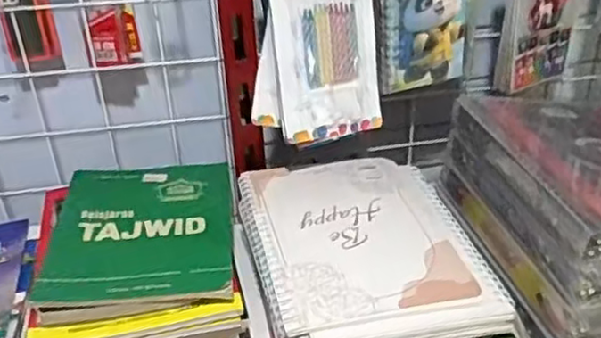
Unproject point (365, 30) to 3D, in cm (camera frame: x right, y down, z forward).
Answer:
(5.2, -11.0, 53.5)

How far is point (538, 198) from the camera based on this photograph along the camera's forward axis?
467 mm

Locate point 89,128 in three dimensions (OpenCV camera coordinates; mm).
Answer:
(-218, -40, 699)

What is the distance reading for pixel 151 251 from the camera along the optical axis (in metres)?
0.50

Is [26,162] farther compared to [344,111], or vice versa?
[26,162]

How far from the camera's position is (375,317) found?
420mm

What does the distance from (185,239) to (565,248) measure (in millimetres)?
279

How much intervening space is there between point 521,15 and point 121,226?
1.301 feet

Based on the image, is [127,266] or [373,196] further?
[373,196]

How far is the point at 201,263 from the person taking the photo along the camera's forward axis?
487 mm

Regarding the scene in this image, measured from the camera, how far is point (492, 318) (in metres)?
0.43

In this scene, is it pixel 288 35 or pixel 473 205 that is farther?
pixel 473 205

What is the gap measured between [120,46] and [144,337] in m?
0.28

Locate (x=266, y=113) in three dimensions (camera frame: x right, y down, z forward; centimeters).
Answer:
(-2.7, -4.4, 53.6)

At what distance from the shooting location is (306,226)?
509 mm

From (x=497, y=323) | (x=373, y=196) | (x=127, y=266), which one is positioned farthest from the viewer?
(x=373, y=196)

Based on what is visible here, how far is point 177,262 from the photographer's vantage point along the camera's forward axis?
48.9 cm

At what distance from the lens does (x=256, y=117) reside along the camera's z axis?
1.773 feet

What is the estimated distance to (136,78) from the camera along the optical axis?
2.258ft

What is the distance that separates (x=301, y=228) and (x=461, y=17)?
0.24m

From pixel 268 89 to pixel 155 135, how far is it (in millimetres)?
224

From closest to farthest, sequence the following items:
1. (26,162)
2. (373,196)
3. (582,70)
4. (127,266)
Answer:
(127,266), (373,196), (26,162), (582,70)

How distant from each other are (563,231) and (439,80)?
218 millimetres
